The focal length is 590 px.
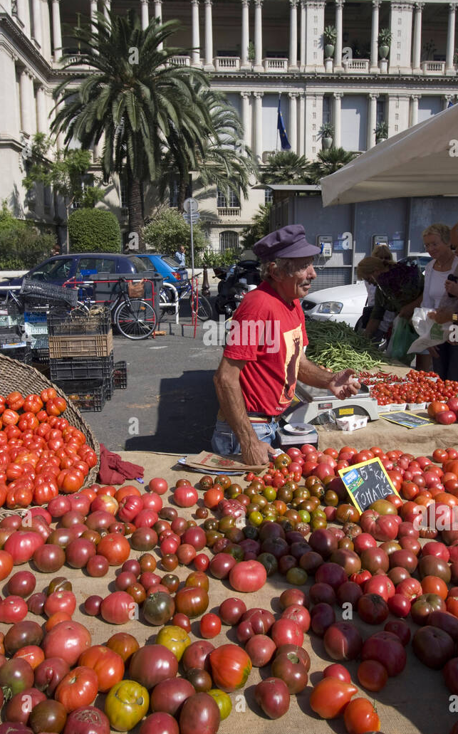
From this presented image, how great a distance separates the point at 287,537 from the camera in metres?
2.76

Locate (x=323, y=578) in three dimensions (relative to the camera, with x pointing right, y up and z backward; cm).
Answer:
(39, -86, -240)

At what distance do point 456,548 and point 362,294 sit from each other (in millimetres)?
8312

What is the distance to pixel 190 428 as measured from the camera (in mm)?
7124

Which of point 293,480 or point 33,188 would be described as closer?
point 293,480

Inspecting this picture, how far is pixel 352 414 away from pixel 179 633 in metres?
2.23

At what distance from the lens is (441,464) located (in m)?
3.72

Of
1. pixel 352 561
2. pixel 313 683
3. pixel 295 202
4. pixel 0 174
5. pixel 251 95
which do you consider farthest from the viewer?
pixel 251 95

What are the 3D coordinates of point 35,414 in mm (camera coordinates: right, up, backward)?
(-1289, -318, -3946)

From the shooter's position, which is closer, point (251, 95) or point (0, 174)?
point (0, 174)

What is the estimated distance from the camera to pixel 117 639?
2077 millimetres

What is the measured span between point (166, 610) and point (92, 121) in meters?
25.2

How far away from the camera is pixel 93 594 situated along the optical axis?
242 cm

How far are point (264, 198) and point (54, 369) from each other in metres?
40.8

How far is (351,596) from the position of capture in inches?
91.1

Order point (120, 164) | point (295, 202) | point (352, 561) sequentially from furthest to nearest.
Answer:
point (120, 164) > point (295, 202) > point (352, 561)

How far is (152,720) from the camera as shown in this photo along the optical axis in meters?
1.73

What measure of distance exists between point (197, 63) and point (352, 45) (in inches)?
591

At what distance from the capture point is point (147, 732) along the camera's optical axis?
170 centimetres

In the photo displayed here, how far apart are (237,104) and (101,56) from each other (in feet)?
91.8

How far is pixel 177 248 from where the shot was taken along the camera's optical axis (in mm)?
32855

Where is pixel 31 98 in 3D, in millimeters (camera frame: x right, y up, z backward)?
(-13782, 18771, -41443)

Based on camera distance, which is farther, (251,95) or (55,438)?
(251,95)
